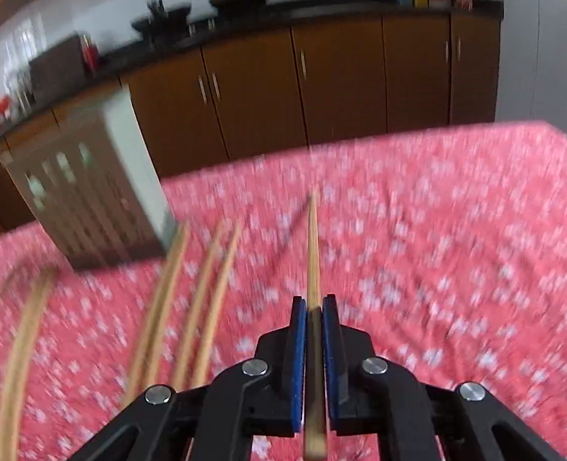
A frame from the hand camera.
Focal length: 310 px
depth reading for the surface at (x=334, y=109) - 4.3 feet
the surface at (x=414, y=120) camera distance - 4.6 feet
straight-line distance the surface at (x=141, y=326) to the surface at (x=439, y=59) - 5.2 feet
the surface at (x=402, y=327) z distance from camera - 0.6 feet
nearest to cam (the surface at (x=439, y=59)|the surface at (x=322, y=165)) - the surface at (x=322, y=165)
straight-line distance the surface at (x=322, y=165) to the surface at (x=414, y=120) - 4.3 feet
